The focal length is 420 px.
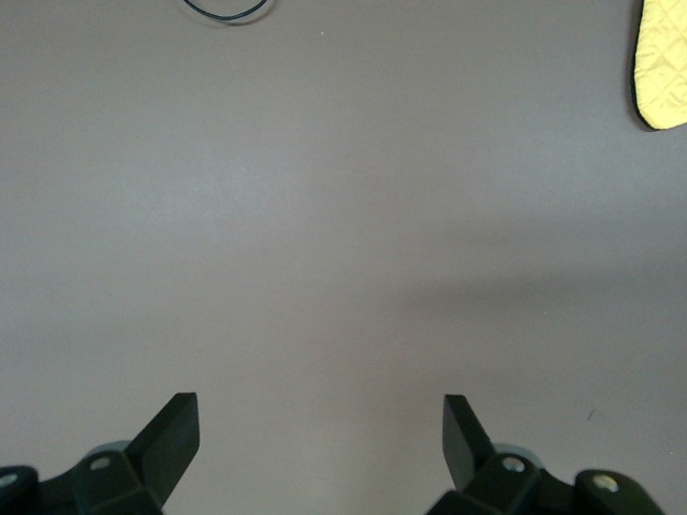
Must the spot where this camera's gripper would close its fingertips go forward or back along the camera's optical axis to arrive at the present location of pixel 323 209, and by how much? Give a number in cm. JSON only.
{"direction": "forward", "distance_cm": 43.6}

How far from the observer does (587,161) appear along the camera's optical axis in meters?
0.583

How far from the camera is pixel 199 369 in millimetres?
638

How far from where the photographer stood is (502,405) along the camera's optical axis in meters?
0.631

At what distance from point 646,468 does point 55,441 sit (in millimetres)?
931

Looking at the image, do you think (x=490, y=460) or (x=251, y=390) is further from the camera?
(x=251, y=390)

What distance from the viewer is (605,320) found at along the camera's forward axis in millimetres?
610

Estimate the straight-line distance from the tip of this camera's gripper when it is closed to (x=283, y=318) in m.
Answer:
0.466

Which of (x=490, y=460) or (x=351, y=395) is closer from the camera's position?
(x=490, y=460)

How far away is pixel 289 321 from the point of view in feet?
2.044

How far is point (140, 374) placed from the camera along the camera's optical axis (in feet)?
2.105

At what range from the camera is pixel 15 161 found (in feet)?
1.985

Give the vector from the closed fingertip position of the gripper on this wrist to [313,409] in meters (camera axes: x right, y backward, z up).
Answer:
(-0.040, -0.476, -0.165)

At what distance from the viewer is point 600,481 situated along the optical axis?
97 millimetres

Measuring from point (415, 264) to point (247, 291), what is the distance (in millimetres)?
252

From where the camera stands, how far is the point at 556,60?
0.567 meters

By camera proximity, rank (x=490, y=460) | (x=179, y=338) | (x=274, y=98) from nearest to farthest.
(x=490, y=460) → (x=274, y=98) → (x=179, y=338)

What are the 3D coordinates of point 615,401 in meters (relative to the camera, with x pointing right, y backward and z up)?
(0.408, -0.626, -0.212)

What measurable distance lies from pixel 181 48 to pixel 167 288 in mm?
343

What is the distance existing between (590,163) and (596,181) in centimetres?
2.7

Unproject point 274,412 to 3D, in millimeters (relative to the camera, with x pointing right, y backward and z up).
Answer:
(-112, -643, -233)

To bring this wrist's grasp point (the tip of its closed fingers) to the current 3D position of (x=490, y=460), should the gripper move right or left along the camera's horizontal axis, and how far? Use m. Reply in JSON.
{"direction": "right", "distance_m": 0.050}

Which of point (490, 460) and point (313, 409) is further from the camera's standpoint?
point (313, 409)

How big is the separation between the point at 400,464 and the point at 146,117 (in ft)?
2.115

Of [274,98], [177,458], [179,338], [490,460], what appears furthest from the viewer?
[179,338]

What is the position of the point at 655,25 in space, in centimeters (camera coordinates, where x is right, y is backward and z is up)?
(40.8, -54.8, 31.4)

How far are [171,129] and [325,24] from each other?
26.3cm
